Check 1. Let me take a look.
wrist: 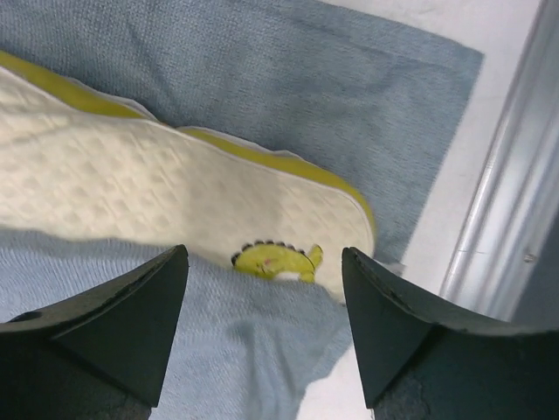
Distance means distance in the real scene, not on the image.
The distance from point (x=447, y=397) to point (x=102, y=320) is 7.3 cm.
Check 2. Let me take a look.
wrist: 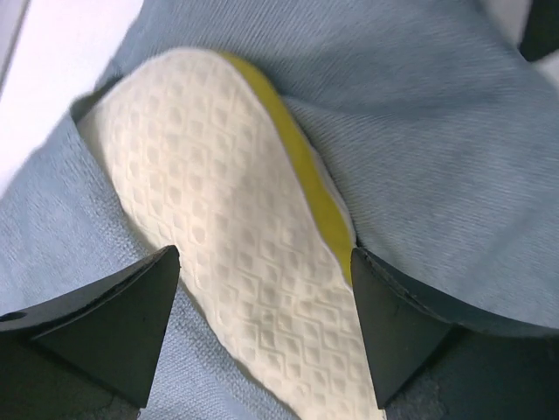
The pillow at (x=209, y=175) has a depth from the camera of 20.0 cm.
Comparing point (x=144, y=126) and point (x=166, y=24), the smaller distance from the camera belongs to point (x=144, y=126).
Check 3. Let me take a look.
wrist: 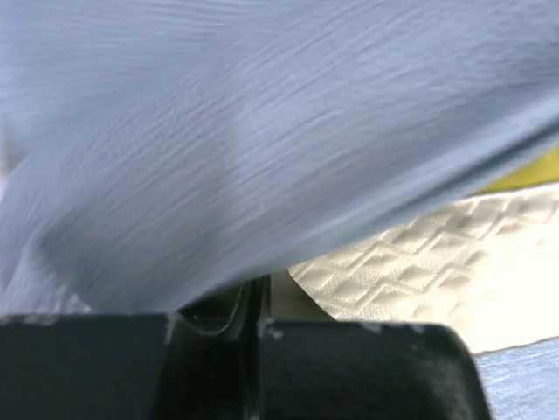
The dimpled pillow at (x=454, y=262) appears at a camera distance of 13.0 cm.
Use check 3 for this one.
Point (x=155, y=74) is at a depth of 13.5 cm.
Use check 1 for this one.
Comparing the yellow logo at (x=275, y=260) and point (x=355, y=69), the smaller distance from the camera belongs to the yellow logo at (x=275, y=260).
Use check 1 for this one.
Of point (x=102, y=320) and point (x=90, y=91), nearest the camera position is point (x=102, y=320).
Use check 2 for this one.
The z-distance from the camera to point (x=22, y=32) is 29.0 cm.
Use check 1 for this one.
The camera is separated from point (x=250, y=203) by 21.8 cm.
